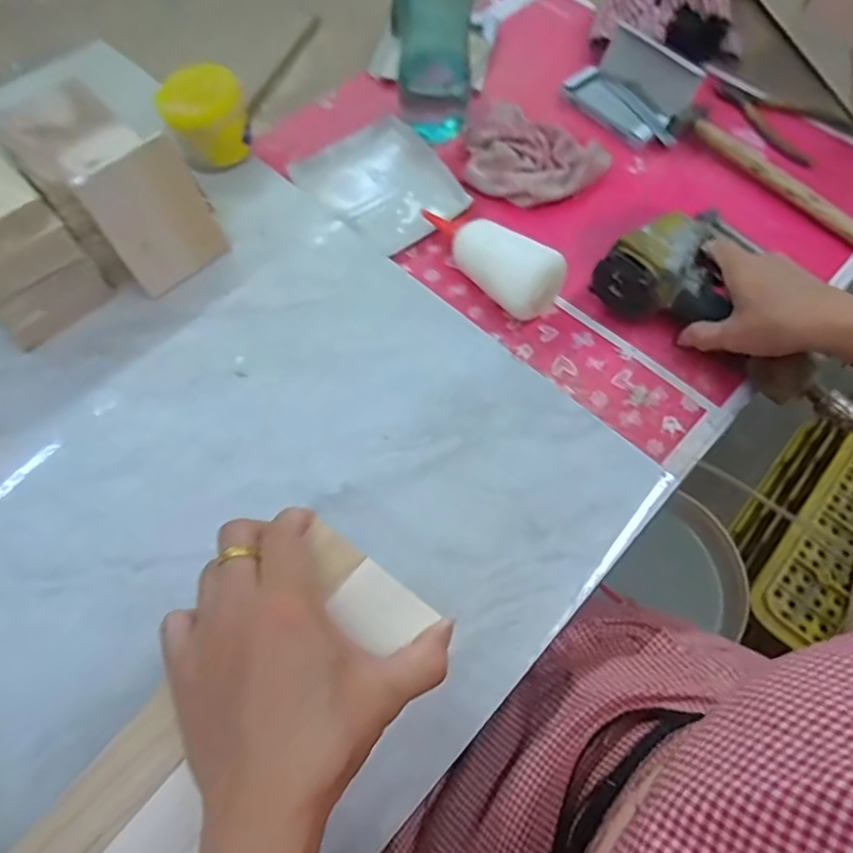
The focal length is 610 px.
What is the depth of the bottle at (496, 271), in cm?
56.1
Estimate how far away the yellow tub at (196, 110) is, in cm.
58.7
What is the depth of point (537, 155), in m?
0.634
